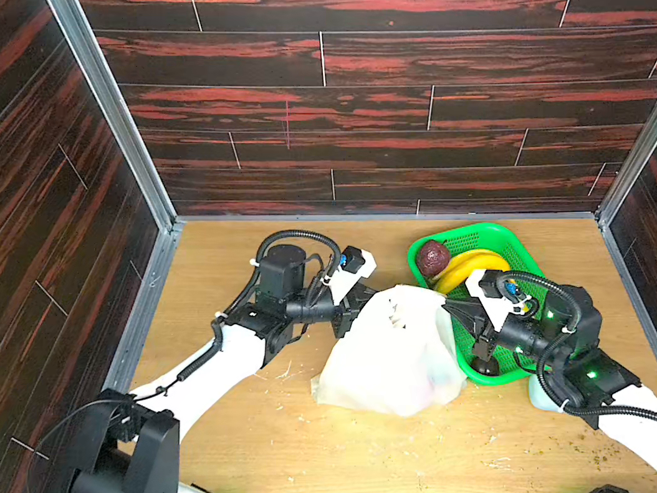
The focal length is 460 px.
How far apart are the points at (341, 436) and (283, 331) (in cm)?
32.7
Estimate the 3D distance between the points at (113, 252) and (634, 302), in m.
1.219
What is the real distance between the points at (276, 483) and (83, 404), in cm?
42.5
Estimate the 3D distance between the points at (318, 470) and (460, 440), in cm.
27.2
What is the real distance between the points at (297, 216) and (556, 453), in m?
0.827
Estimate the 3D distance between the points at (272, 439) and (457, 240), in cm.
58.7
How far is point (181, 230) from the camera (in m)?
1.220
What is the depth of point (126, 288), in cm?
107.5
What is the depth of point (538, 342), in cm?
63.7
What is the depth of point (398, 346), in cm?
79.3
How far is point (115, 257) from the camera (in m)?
1.020
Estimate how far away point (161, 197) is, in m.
1.182
